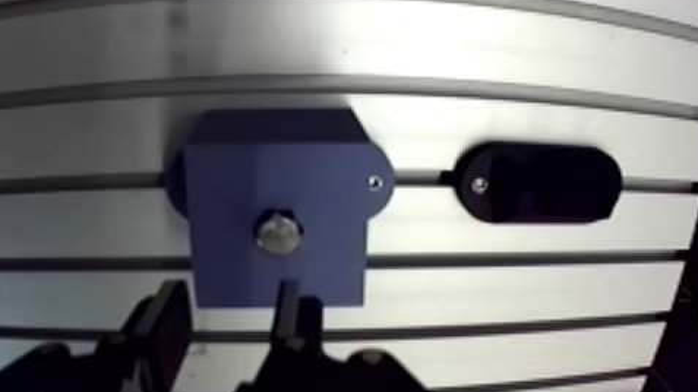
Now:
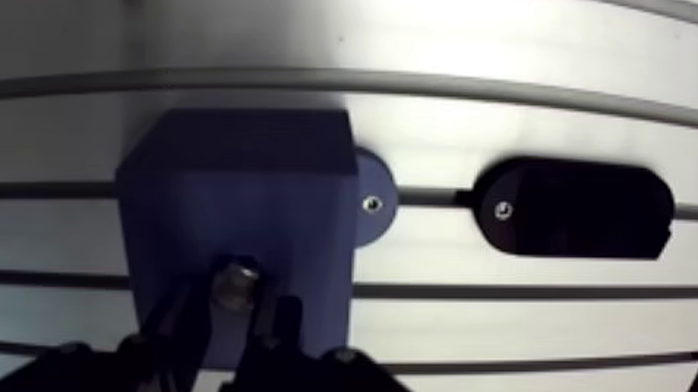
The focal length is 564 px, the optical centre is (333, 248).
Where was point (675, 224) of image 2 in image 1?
[625, 194]
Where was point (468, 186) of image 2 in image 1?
[450, 167]
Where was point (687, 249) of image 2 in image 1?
[639, 217]
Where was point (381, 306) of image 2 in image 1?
[386, 273]
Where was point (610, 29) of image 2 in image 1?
[558, 36]
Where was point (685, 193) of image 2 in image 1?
[632, 168]
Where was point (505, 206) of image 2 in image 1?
[481, 182]
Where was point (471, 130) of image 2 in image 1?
[450, 122]
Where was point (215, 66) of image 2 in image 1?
[245, 74]
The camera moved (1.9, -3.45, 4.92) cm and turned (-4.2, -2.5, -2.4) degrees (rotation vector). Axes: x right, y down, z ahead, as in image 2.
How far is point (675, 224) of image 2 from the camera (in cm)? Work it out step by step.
Match in image 1: (625, 194)
Lens distortion: too large to triangulate
Depth ≈ 25.2 cm
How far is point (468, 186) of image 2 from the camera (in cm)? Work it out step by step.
Match in image 1: (450, 167)
Lens distortion: small
Without the rotation = (450, 167) rotated by (4.2, 2.5, 2.4) degrees = (482, 129)
Disparity in y = 129 - 186 = -57 px
Pixels from centre = 129 - 248 = -119 px
Depth = (focal length * move down - pixels from centre * move ahead) / disparity = (564 * (-3.45) - (-119) * 4.92) / (-57) = (-1945.8 - (-585.48)) / (-57) = -1360.32 / (-57) = 23.9 cm
